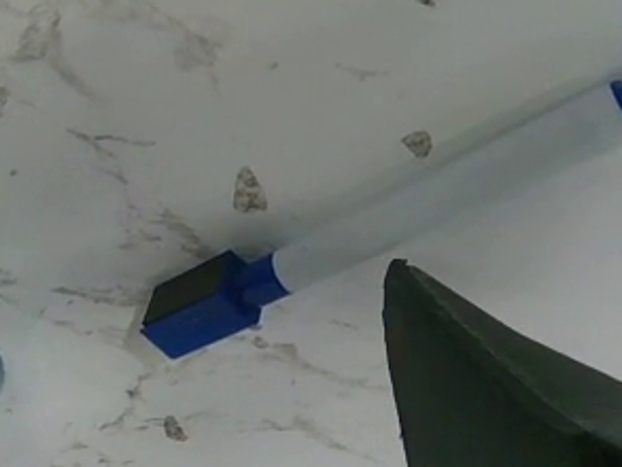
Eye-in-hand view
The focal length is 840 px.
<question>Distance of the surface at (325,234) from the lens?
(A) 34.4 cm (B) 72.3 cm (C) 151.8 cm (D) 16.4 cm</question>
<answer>D</answer>
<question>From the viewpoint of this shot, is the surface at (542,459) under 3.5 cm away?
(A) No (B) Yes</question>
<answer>A</answer>
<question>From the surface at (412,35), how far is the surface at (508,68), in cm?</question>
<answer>1.6 cm</answer>
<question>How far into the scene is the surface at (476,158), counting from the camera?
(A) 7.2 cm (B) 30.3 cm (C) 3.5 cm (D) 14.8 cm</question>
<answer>D</answer>
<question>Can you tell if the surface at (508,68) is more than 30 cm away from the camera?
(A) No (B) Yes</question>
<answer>A</answer>
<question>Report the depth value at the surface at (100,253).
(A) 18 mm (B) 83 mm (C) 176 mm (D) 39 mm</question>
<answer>C</answer>
